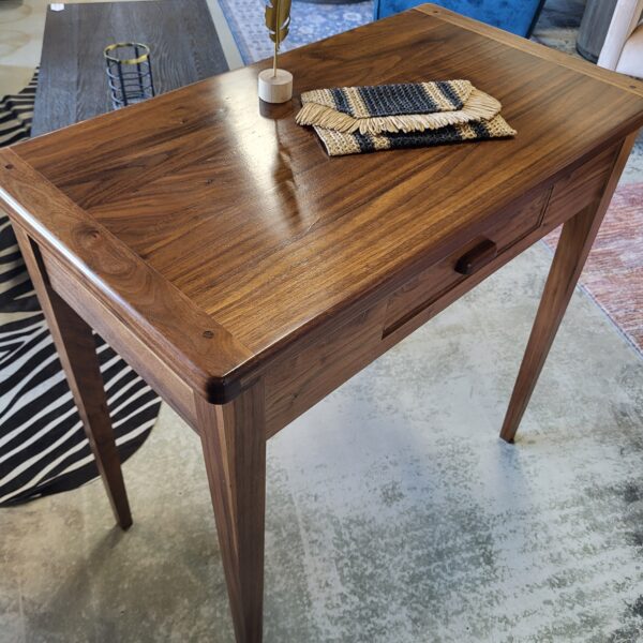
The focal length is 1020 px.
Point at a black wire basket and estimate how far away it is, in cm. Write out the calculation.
Pixel: (129, 73)
Opposite edges: (126, 43), (132, 104)
Apparent size = √((132 - 126)² + (104 - 43)²) = 61 px
Real size ≈ 15.0 cm
Depth = focal length · real size / apparent size = 1020 · 15.0 / 61 = 250.8 cm
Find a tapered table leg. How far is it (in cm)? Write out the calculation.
Pixel: (558, 293)
Opposite edges: (503, 438), (629, 136)
Apparent size = √((629 - 503)² + (438 - 136)²) = 327 px
Real size ≈ 65.6 cm
Depth = focal length · real size / apparent size = 1020 · 65.6 / 327 = 204.6 cm
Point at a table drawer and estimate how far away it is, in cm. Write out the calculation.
Pixel: (463, 263)
Opposite edges: (384, 325), (547, 198)
Apparent size = √((547 - 384)² + (325 - 198)²) = 207 px
Real size ≈ 32.6 cm
Depth = focal length · real size / apparent size = 1020 · 32.6 / 207 = 160.6 cm
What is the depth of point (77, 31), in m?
2.932
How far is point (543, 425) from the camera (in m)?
2.375
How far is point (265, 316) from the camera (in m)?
1.345
